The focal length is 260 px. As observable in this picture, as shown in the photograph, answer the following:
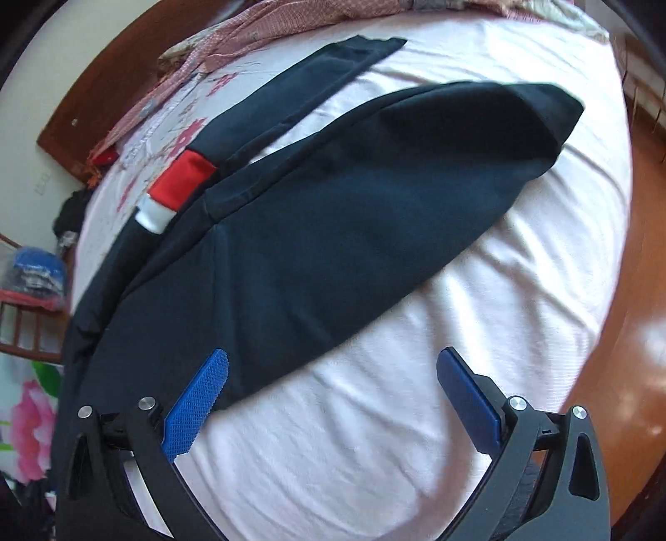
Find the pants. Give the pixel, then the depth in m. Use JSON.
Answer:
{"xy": [333, 217], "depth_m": 0.166}

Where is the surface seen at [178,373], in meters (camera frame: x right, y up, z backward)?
(-0.127, -0.078, -0.174)

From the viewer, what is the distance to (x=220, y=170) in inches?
8.90

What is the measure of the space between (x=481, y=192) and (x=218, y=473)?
0.27 m

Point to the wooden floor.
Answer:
[649,291]

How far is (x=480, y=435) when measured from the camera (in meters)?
0.06

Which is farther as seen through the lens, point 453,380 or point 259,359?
point 259,359

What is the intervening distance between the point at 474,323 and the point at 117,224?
60.7cm

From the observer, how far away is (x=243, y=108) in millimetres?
249

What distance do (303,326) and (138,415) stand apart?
0.10 metres

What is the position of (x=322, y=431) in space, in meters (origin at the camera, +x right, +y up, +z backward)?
(-0.007, -0.090, -0.133)

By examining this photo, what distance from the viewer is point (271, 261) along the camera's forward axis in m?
0.17

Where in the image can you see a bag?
(33, 279)

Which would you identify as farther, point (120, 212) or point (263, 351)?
point (120, 212)

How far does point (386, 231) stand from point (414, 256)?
24 mm

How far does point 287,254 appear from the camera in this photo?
0.17 meters

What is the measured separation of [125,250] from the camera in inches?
8.88

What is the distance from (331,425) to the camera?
13.2 cm

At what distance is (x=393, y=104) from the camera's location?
16.0 cm

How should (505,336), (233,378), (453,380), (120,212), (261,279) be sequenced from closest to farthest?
1. (453,380)
2. (505,336)
3. (233,378)
4. (261,279)
5. (120,212)
